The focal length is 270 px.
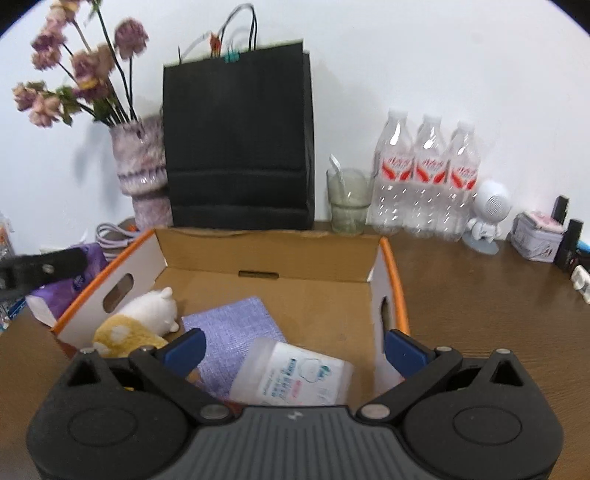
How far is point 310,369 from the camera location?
0.669 ft

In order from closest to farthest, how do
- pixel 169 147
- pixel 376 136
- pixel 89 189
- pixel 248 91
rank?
pixel 248 91 → pixel 169 147 → pixel 376 136 → pixel 89 189

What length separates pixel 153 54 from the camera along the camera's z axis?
1.333 ft

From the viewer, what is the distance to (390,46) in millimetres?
346

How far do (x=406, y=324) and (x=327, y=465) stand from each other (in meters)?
0.188

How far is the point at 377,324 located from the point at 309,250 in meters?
0.129

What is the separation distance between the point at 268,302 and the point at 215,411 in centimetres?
29.0

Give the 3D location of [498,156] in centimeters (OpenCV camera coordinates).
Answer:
(40.0, -21.7, 40.3)

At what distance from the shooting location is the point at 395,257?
1.415 ft

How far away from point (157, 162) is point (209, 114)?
153mm

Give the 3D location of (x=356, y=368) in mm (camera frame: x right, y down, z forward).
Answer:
(61, 103, 261)

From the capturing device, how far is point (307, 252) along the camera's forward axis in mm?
357

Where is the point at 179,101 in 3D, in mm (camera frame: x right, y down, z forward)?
(-195, -275, 371)

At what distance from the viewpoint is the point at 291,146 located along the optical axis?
37.8cm

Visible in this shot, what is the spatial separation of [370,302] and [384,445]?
304 mm

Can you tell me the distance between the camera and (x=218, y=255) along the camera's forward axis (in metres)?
0.384

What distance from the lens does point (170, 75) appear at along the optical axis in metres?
0.347

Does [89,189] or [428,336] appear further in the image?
[89,189]

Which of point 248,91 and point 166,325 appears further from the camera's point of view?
point 248,91

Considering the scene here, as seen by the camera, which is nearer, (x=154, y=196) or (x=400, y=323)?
(x=400, y=323)

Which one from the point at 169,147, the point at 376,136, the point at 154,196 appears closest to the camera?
the point at 169,147

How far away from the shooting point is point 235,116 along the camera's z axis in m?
0.375

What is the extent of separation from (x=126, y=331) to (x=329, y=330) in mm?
217
